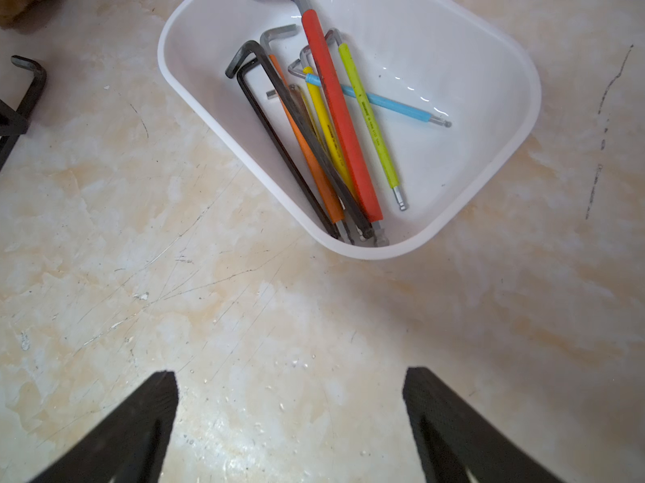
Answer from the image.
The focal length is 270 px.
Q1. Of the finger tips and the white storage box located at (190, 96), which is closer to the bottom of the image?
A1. The finger tips.

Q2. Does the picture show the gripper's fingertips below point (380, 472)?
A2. No.

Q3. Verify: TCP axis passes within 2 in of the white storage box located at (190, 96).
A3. No.

